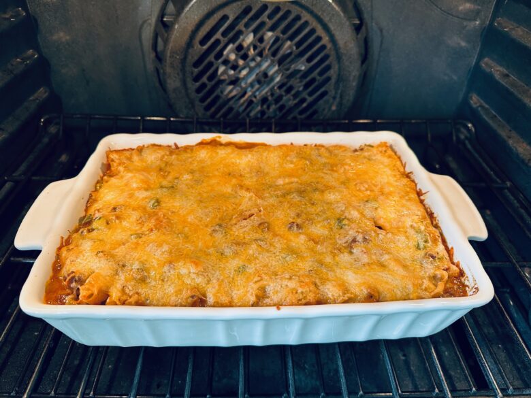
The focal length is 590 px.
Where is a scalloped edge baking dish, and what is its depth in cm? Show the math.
Pixel: (250, 318)
Edge pixels: (32, 267), (481, 267)
Size in the image = 481 − 32 = 449 px
Physical size ≈ 33.4 cm
Depth = focal length × physical size ÷ size in the image = 590 × 33.4 ÷ 449 = 43.9 cm
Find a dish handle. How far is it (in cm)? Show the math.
Pixel: (41, 216)
Edge pixels: (20, 250), (70, 178)
Size in the image = √((70 − 20)² + (250 − 178)²) = 88 px
Physical size ≈ 7.1 cm
Depth = focal length × physical size ÷ size in the image = 590 × 7.1 ÷ 88 = 47.6 cm
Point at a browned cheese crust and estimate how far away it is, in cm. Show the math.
Pixel: (252, 228)
Edge pixels: (61, 242), (436, 228)
Size in the image = √((436 − 61)² + (242 − 228)²) = 375 px
Physical size ≈ 30.4 cm
Depth = focal length × physical size ÷ size in the image = 590 × 30.4 ÷ 375 = 47.8 cm
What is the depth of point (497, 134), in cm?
58.1
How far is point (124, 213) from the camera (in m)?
0.48
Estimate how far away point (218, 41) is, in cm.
57.0
